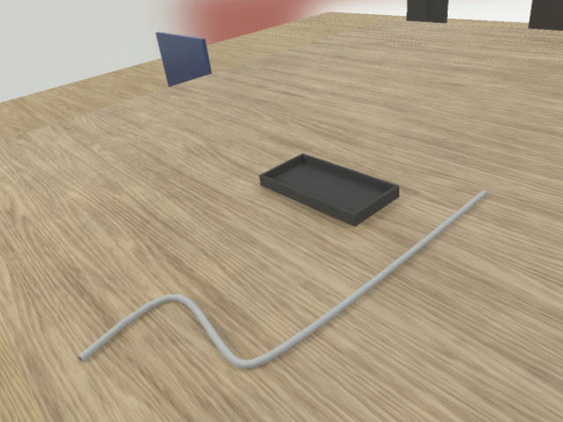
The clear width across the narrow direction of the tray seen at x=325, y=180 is 60 mm.
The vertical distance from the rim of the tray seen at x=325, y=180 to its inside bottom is 10 mm.
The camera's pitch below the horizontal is 31 deg.
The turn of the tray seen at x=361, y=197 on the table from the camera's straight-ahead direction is 38 deg.
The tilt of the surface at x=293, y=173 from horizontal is 1 deg.
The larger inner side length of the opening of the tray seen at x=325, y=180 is 125 mm.
